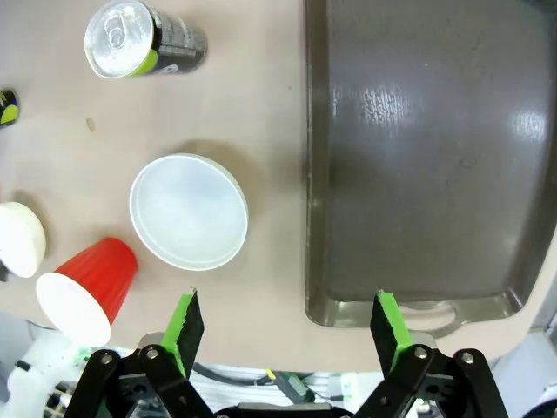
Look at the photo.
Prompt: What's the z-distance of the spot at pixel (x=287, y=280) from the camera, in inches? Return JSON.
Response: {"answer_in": 13.8}

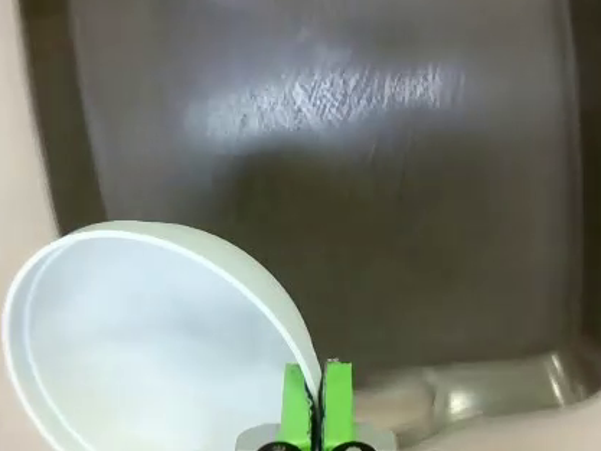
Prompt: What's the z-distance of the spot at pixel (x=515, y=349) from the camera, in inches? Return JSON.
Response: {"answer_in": 10.4}

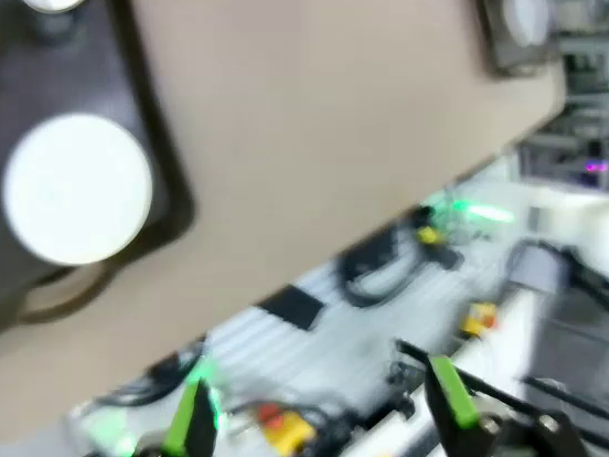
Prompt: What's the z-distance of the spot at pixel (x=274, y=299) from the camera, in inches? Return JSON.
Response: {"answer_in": 25.6}

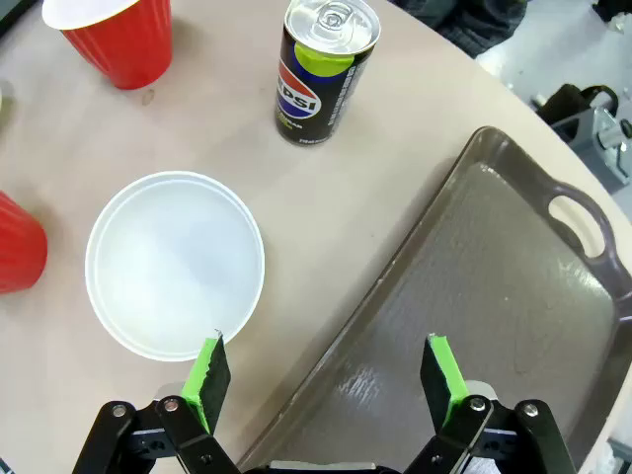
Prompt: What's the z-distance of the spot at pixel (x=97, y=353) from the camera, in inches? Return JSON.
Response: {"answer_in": 8.8}

